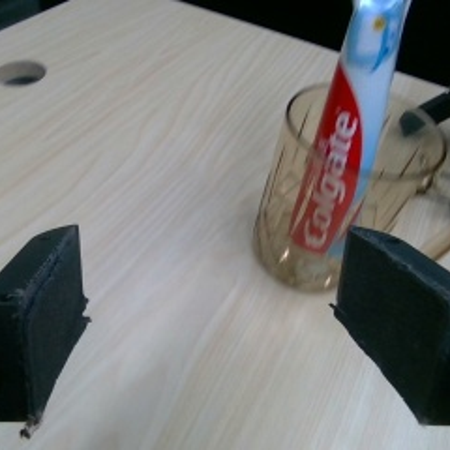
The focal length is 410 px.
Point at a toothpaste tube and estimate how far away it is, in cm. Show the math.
Pixel: (332, 192)
Opposite edges: (323, 115), (378, 132)
Apparent size = sqrt((378 - 323)**2 + (132 - 115)**2) = 58 px
Physical size ~ 2.7 cm
Distance from the camera = focal length * physical size / apparent size = 410 * 2.7 / 58 = 19.1 cm
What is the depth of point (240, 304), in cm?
24.5
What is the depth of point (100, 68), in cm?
40.6
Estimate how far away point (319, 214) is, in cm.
20.4
